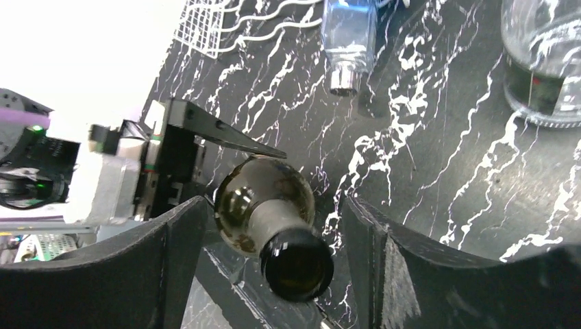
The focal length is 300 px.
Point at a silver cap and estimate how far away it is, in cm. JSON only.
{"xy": [345, 78], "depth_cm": 34.5}
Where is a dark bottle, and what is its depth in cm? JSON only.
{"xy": [265, 199], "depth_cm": 18.8}
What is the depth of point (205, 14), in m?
0.630
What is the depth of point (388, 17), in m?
0.380
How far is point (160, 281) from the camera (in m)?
0.094
